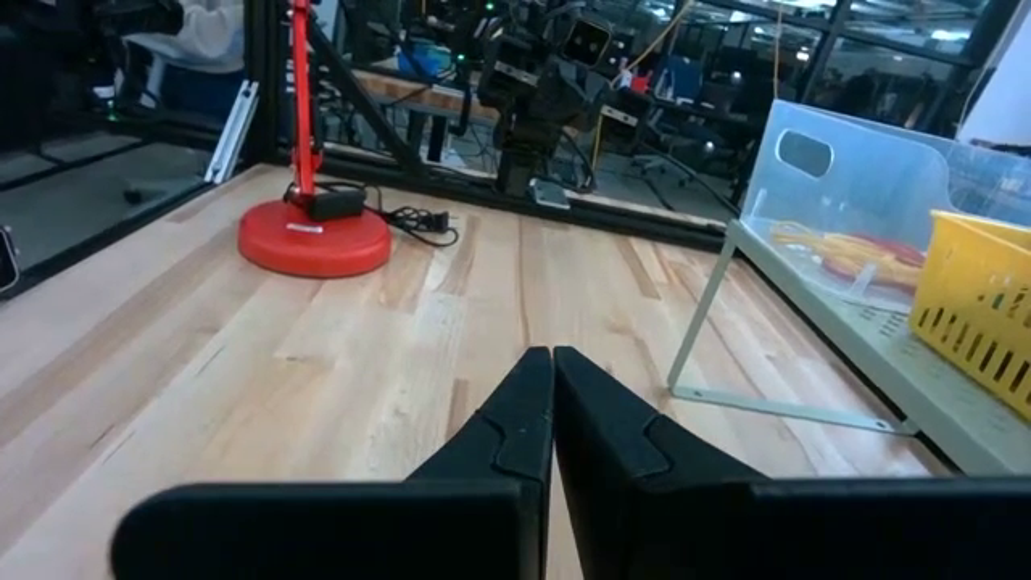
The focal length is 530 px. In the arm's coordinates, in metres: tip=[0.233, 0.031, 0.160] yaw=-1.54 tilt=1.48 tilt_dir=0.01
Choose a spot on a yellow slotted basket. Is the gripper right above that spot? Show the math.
Yellow slotted basket: pixel (972, 306)
Spot straight below the gripper: below the image
Offset right in the image ≈ 0.201 m
Offset up in the image ≈ 0.116 m
Image right, in the arm's axes = (cos(yaw), sin(yaw)) = (cos(-1.54), sin(-1.54)) = (0.031, -1.000)
Image up, in the arm's axes = (-sin(yaw), cos(yaw)) = (1.000, 0.031)
Move = offset right × image right + offset up × image up = 0.201 × (0.031, -1.000) + 0.116 × (1.000, 0.031) = (0.122, -0.197) m
Goal = tip + move = (0.233, 0.031) + (0.122, -0.197) = (0.355, -0.166) m
Distance to move = √(0.122² + (-0.197)²) = 0.232 m
Lined up (within 0.02 m)? 0.232 ≥ 0.02, so no
